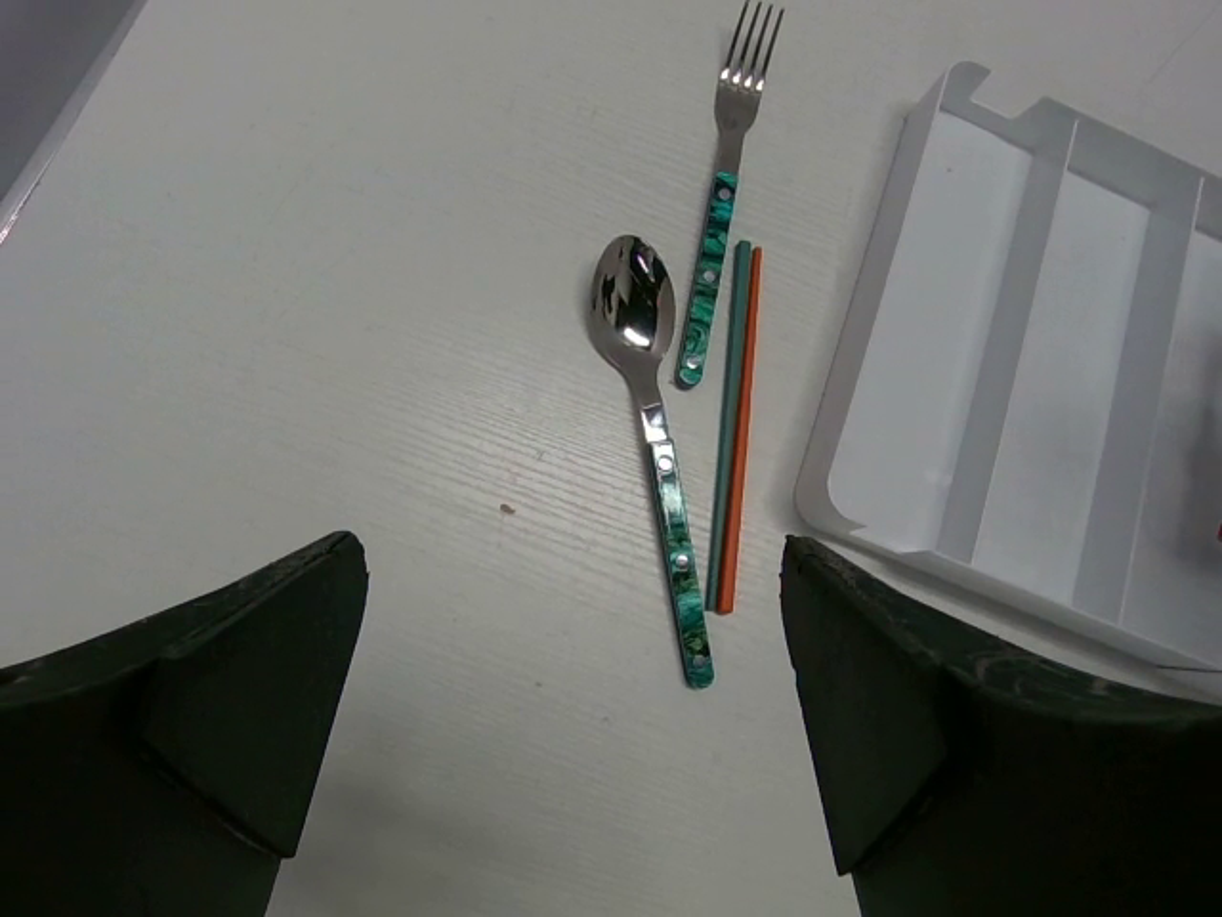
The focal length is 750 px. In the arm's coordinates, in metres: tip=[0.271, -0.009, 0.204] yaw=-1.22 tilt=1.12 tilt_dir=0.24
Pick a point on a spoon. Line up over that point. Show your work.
Spoon: at (655, 457)
Spot straight below the gripper: (496, 597)
Error right in the image ≈ 0.072 m
Error up in the image ≈ 0.065 m
Image right, in the arm's axes = (cos(yaw), sin(yaw)) = (cos(-1.22), sin(-1.22)) = (0.344, -0.939)
Image up, in the arm's axes = (-sin(yaw), cos(yaw)) = (0.939, 0.344)
Move = error right × image right + error up × image up = 0.072 × (0.344, -0.939) + 0.065 × (0.939, 0.344) = (0.086, -0.045) m
Target = tip + move = (0.271, -0.009) + (0.086, -0.045) = (0.357, -0.054) m
Length of the move = √(0.086² + (-0.045)²) = 0.097 m
Already lined up (within 0.02 m)? 0.097 ≥ 0.02, so no
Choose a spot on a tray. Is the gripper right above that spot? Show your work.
Tray: at (911, 384)
Spot straight below the gripper: (496, 597)
Error right in the image ≈ 0.212 m
Error up in the image ≈ 0.111 m
Image right, in the arm's axes = (cos(yaw), sin(yaw)) = (cos(-1.22), sin(-1.22)) = (0.344, -0.939)
Image up, in the arm's axes = (-sin(yaw), cos(yaw)) = (0.939, 0.344)
Move = error right × image right + error up × image up = 0.212 × (0.344, -0.939) + 0.111 × (0.939, 0.344) = (0.177, -0.161) m
Target = tip + move = (0.271, -0.009) + (0.177, -0.161) = (0.448, -0.170) m
Length of the move = √(0.177² + (-0.161)²) = 0.239 m
Lined up (within 0.02 m)? 0.239 ≥ 0.02, so no
